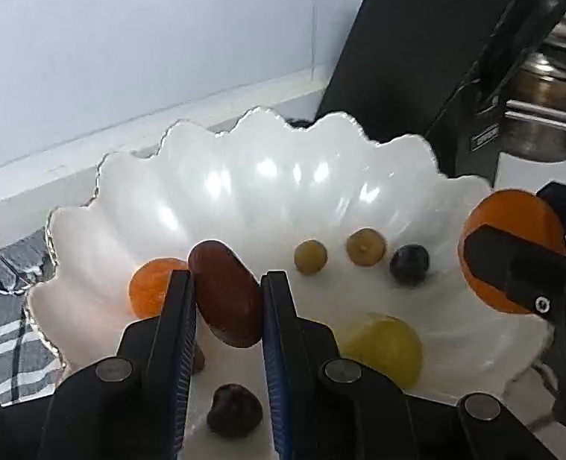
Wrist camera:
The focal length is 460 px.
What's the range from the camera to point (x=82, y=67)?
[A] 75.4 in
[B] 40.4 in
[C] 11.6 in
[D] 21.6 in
C

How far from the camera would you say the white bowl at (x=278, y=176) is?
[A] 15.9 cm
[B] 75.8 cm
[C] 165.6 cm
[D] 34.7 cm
D

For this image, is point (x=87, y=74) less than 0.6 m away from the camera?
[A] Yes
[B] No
A

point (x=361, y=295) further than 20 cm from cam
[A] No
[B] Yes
B

